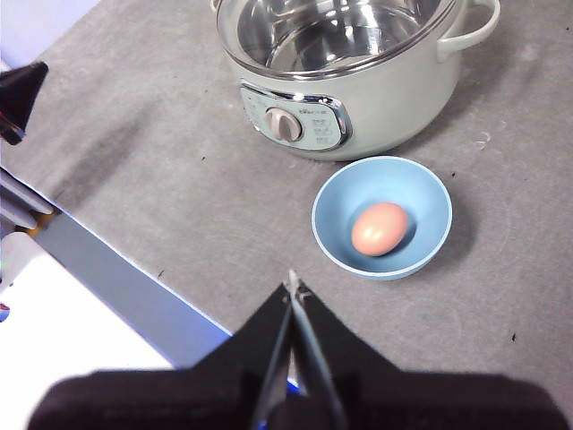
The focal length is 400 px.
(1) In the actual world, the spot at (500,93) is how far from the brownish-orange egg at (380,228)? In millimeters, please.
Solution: 226 mm
